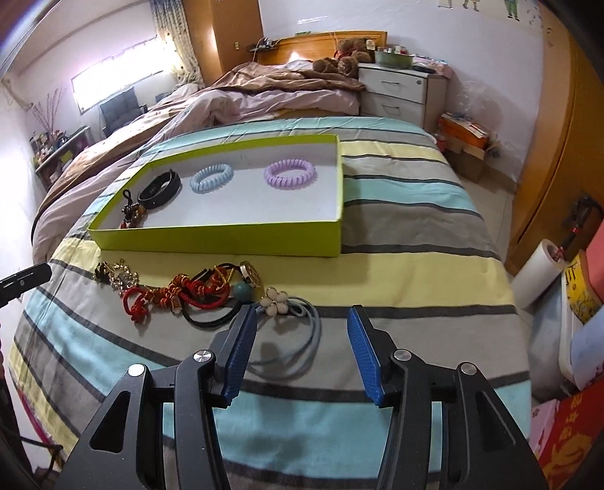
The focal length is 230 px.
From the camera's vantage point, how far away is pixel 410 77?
0.765 m

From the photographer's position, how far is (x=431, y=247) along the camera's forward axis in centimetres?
15.7

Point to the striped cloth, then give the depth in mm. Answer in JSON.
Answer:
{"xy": [396, 275], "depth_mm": 147}

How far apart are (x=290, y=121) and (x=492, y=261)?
375mm

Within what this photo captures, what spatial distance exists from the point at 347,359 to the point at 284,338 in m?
0.039

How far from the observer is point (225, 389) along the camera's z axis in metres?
0.064

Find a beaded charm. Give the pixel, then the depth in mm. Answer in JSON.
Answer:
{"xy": [132, 214], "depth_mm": 210}

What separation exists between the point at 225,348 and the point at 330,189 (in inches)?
6.92

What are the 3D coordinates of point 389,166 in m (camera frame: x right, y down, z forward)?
(0.102, -0.099, 0.240)

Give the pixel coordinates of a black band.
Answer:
(161, 189)

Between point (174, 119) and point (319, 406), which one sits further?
point (174, 119)

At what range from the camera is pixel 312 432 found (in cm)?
9.0

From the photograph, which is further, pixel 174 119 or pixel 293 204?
pixel 174 119

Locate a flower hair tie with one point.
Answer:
[277,301]

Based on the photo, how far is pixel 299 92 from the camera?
2.956 feet

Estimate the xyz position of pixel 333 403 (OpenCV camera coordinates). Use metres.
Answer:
(0.017, 0.077, 0.100)

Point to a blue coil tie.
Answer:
(211, 178)

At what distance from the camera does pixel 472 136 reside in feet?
2.912

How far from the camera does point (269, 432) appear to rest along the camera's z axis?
3.60 inches

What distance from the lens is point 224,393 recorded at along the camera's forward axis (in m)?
0.062

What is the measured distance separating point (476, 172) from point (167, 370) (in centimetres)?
151.7

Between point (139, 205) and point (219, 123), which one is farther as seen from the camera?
point (219, 123)
